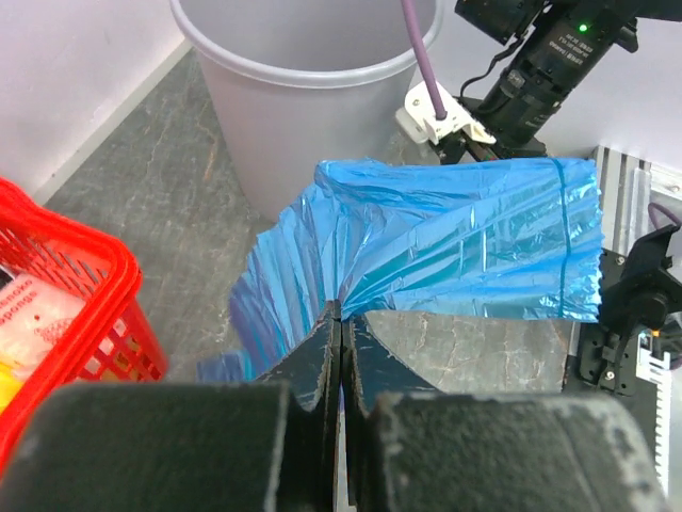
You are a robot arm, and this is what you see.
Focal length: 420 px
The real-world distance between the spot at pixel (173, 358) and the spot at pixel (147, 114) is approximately 15.2 inches.
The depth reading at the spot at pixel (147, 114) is 25.0 inches.
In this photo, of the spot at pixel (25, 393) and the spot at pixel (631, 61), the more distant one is the spot at pixel (631, 61).
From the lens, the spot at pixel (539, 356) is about 20.4 inches away.
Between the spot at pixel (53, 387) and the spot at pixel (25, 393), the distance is 0.5 inches.
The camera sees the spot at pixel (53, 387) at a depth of 9.2 inches.
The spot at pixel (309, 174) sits 17.6 inches from the camera.
